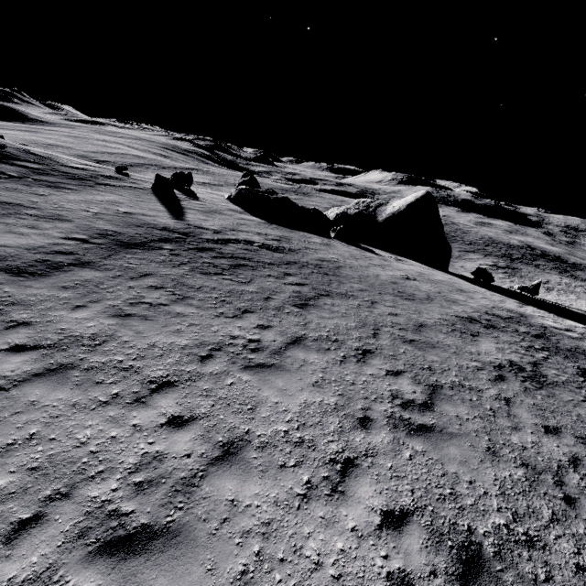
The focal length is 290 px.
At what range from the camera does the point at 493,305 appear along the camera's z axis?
1673 centimetres

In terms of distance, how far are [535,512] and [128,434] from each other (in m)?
7.57

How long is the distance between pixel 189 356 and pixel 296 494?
13.3ft

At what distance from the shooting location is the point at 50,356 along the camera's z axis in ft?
21.1

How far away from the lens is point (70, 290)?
895 centimetres

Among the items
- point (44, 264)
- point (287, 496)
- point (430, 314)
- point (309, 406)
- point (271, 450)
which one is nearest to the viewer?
point (287, 496)

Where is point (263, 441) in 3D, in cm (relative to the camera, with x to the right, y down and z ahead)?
(-57, 285, 561)

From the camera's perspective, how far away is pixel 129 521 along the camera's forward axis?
13.3 ft

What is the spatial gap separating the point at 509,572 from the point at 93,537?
6.00 metres

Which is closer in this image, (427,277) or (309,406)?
(309,406)

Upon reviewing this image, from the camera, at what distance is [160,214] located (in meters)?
17.7

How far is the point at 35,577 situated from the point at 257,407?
12.4ft

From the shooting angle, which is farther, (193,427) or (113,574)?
(193,427)

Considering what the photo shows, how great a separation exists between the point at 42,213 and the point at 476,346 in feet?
65.4

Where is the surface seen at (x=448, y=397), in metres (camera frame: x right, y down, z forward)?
(4.23, 2.85, 7.98)

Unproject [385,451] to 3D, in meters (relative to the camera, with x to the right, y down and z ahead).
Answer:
(1.88, 3.24, 5.98)

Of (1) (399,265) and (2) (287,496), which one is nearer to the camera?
(2) (287,496)

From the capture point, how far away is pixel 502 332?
12883mm

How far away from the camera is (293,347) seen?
8.64 metres

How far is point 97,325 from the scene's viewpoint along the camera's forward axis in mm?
7730

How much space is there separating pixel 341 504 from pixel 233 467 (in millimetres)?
1903

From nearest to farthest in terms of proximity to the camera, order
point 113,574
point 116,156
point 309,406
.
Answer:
point 113,574 → point 309,406 → point 116,156

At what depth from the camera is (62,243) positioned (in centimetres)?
1173
